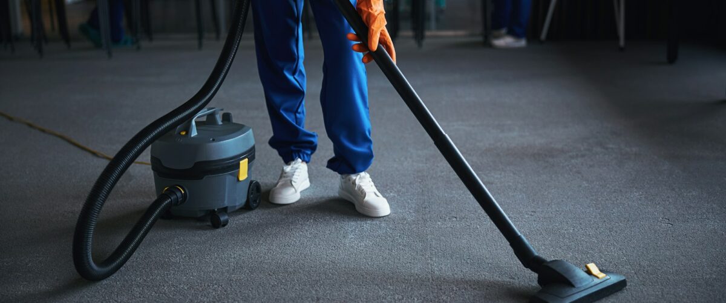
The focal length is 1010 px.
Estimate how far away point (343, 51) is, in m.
3.232
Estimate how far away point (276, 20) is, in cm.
338.7
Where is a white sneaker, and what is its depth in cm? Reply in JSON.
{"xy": [363, 194], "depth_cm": 335.1}
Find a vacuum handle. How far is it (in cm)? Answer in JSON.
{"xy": [192, 124], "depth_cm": 314.4}
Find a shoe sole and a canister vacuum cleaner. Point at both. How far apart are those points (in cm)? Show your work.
Shoe sole: at (363, 208), depth ≈ 333.1 cm
Canister vacuum cleaner: at (207, 167), depth ≈ 312.5 cm
Gap across the image ≈ 50.0 cm
Depth gap = 333.1 − 312.5 = 20.6 cm
Straight-line distance = √(gap across the image² + depth gap²) = √(50.0² + 20.6²) = 54.1 cm
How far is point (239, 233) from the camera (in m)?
3.186
